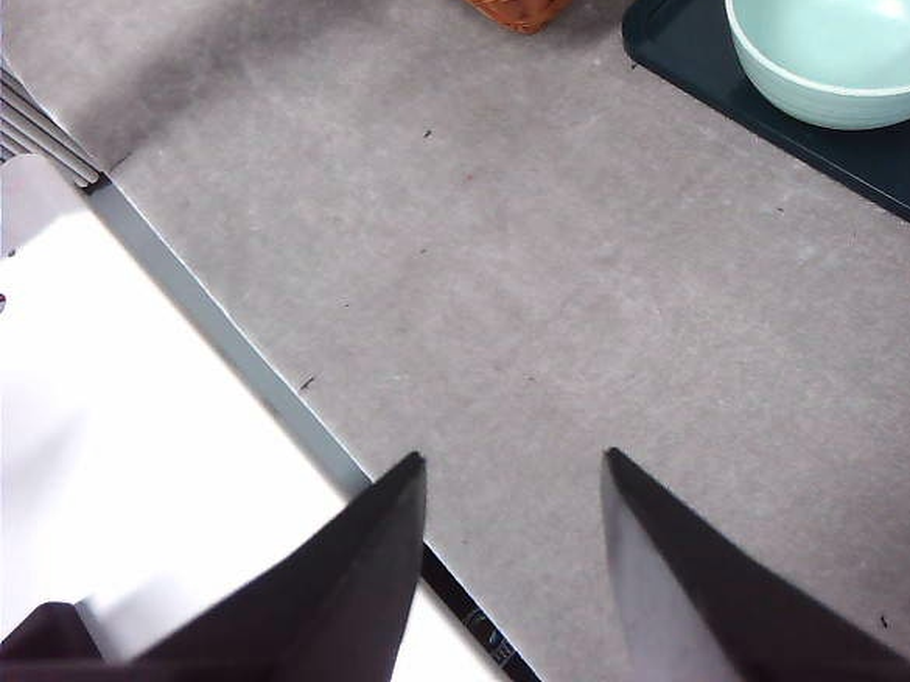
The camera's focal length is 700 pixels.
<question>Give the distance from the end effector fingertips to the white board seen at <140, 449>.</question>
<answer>30.5 cm.</answer>
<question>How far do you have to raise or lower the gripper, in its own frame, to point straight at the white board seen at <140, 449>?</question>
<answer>12.5 cm down.</answer>
